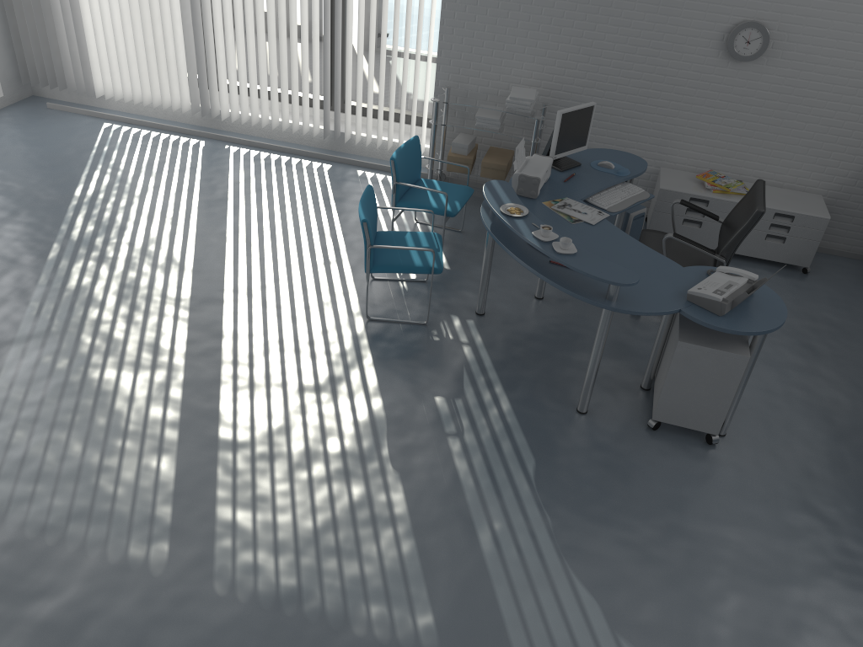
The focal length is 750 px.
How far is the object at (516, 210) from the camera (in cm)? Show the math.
Edges: (500, 207), (528, 213)
Real span: about 15.9 cm
Span in pixels = sqrt((528 - 500)^2 + (213 - 207)^2) = 29 px
Depth = focal length * real span / span in pixels = 750 * 15.9 / 29 = 411.2 cm
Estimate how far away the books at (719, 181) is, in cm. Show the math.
Edges: (696, 175), (746, 193)
Real span: about 40.6 cm
Span in pixels = sqrt((746 - 696)^2 + (193 - 175)^2) = 53 px
Depth = focal length * real span / span in pixels = 750 * 40.6 / 53 = 574.5 cm
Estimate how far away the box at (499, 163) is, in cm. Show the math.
Edges: (499, 147), (494, 179)
Real span: about 26.5 cm
Span in pixels = sqrt((499 - 494)^2 + (179 - 147)^2) = 32 px
Depth = focal length * real span / span in pixels = 750 * 26.5 / 32 = 621.1 cm
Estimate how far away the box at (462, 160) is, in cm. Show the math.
Edges: (447, 158), (476, 158)
Real span: about 24.0 cm
Span in pixels = 476 - 447 = 29 px
Depth = focal length * real span / span in pixels = 750 * 24.0 / 29 = 620.7 cm
